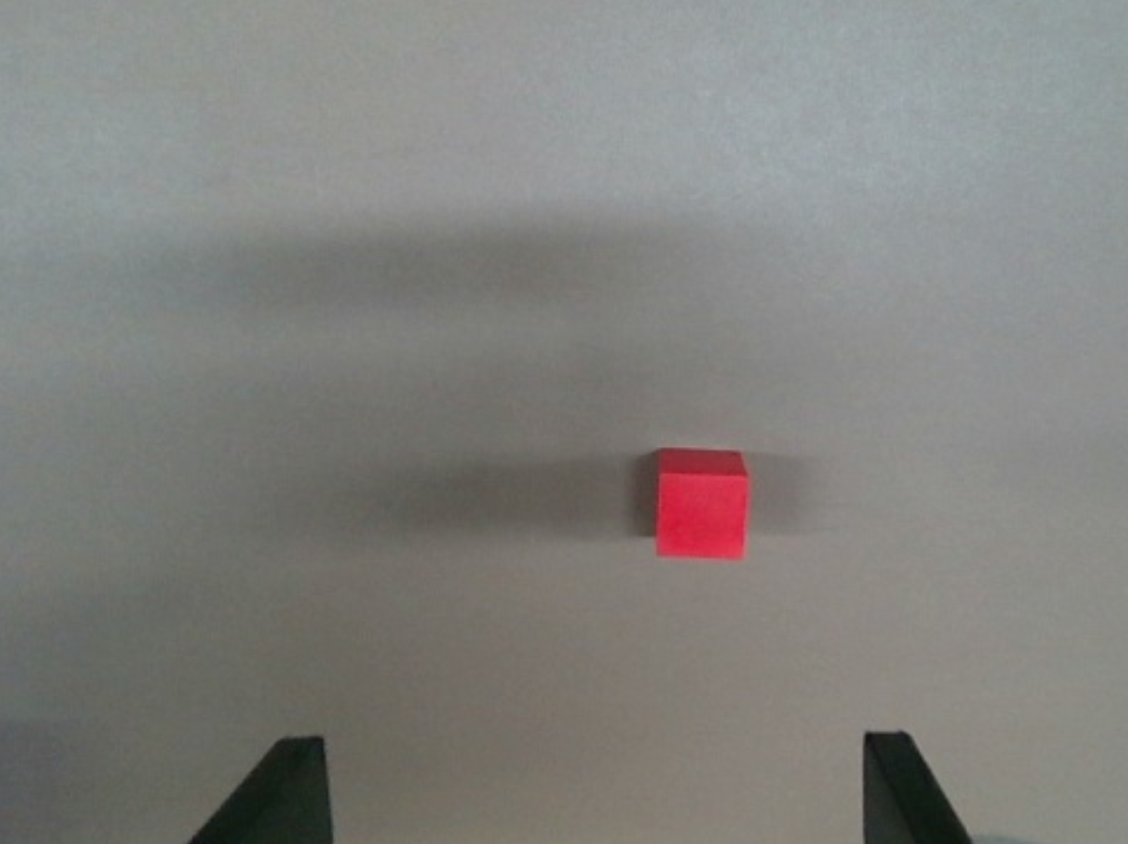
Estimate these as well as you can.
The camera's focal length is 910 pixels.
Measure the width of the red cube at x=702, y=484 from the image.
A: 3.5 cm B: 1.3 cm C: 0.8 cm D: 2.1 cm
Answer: A: 3.5 cm
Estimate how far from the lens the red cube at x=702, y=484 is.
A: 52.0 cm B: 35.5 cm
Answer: B: 35.5 cm
